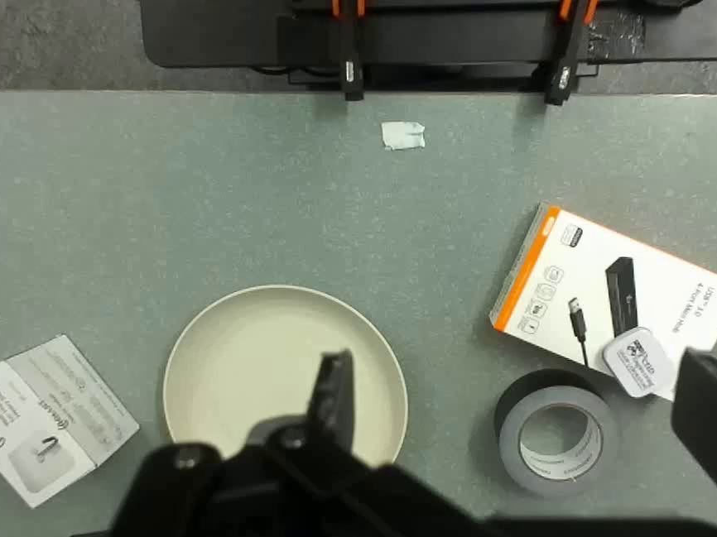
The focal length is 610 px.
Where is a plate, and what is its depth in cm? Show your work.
Position in the image: (253, 342)
Edge pixels: (166, 366), (403, 379)
Span in pixels = √((403 − 166)² + (379 − 366)²) = 237 px
True span ≈ 24.5 cm
Depth = focal length × true span ÷ span in pixels = 610 × 24.5 ÷ 237 = 63.1 cm
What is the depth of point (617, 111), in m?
0.57
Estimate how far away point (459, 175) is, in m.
0.59
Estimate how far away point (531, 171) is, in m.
0.58
